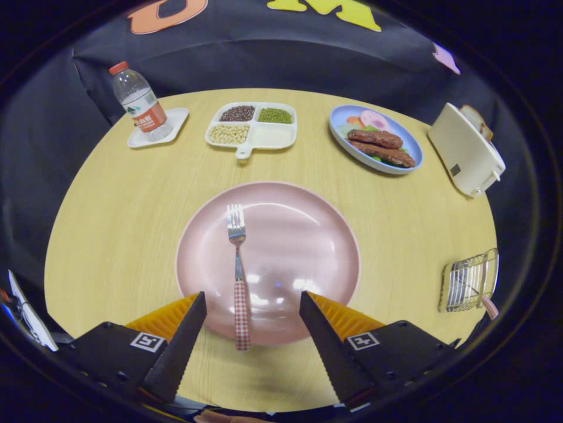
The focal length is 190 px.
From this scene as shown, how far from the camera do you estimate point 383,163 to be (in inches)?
11.22

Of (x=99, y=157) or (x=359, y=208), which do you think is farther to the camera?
(x=99, y=157)

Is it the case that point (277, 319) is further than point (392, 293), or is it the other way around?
point (392, 293)

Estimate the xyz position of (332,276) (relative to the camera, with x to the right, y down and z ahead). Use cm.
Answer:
(6.2, 8.5, 20.4)

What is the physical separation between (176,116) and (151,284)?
1.292ft

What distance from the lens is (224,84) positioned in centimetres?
46.1

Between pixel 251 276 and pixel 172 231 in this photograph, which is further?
pixel 172 231

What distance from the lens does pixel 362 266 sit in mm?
219

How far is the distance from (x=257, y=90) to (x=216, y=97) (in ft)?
0.371

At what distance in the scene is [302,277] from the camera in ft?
0.668

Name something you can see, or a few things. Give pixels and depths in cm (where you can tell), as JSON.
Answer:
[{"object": "wire cutlery holder", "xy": [468, 281]}, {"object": "fork", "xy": [238, 265], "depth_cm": 20.0}, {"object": "water bottle", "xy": [140, 103]}, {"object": "pink plate", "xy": [307, 235], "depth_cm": 22.6}, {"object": "cream toaster", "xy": [466, 150]}]

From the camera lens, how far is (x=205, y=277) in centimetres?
19.0

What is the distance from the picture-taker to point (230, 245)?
21.3 centimetres

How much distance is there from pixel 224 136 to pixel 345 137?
0.694ft

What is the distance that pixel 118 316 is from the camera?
152 mm

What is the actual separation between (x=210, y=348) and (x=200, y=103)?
1.871 feet

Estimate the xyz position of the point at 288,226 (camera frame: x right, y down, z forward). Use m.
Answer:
(0.008, 0.021, 0.230)

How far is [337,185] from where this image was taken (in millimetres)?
273
